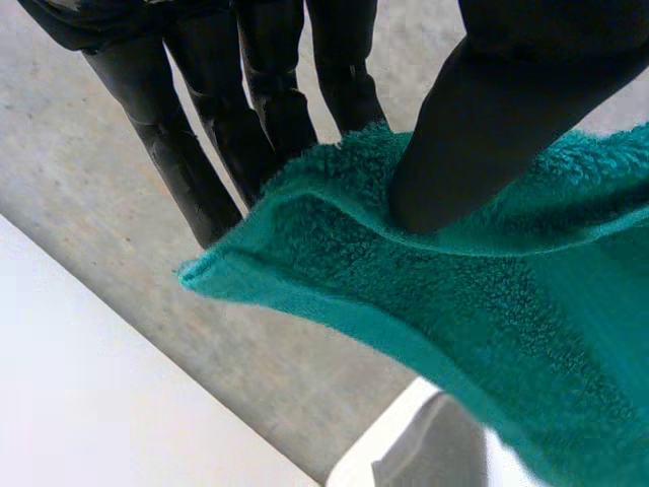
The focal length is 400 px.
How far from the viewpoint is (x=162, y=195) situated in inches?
27.46

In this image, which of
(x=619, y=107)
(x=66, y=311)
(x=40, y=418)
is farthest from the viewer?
(x=619, y=107)

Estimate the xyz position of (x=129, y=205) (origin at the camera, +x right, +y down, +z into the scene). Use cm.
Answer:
(-34.4, -7.3, 69.4)

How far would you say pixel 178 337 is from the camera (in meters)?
0.719

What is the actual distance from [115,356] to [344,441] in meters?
0.441

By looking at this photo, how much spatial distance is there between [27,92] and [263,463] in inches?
29.11

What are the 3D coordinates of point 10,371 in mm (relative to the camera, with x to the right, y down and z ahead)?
(-463, 184, 580)

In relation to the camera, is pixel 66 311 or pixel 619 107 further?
pixel 619 107

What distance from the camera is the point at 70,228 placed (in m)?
0.689

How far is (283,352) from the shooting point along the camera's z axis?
2.419ft

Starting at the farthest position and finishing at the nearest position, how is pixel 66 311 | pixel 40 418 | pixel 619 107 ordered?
pixel 619 107 → pixel 66 311 → pixel 40 418

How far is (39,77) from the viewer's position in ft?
2.174

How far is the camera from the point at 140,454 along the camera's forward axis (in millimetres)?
548

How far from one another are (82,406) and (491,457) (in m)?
0.560

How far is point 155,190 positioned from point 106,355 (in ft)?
0.939

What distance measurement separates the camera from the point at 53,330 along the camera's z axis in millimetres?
633

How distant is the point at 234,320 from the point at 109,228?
272mm

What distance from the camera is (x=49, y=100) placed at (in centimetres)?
66.7

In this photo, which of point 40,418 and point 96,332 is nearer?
point 40,418

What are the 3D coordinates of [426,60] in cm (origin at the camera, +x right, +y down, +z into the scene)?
(18.4, -34.0, 72.0)

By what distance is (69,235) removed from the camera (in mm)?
689

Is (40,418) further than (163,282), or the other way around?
(163,282)

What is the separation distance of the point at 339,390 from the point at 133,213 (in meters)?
0.493
